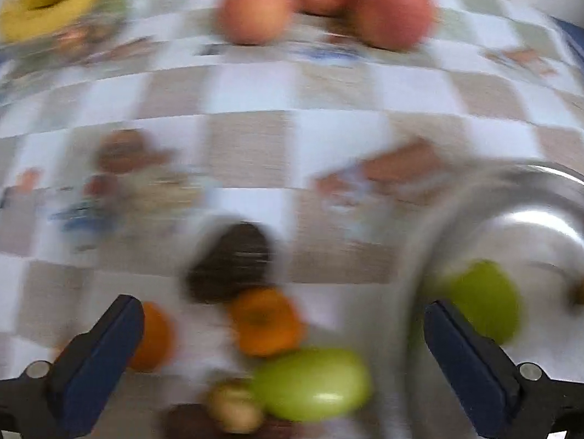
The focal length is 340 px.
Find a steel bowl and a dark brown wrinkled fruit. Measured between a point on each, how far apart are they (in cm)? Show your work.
Steel bowl: at (538, 220), depth: about 18.5 cm
Dark brown wrinkled fruit: at (237, 262), depth: about 16.8 cm
Gap in the image plane: about 20.3 cm
Depth gap = 18.5 - 16.8 = 1.7 cm
Straight-line distance = sqrt(gap in the image plane^2 + depth gap^2) = sqrt(20.3^2 + 1.7^2) = 20.4 cm
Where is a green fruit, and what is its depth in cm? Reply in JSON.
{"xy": [313, 383], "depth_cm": 13.0}
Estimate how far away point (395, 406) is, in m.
0.12
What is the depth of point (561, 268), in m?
0.17
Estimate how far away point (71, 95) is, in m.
0.28
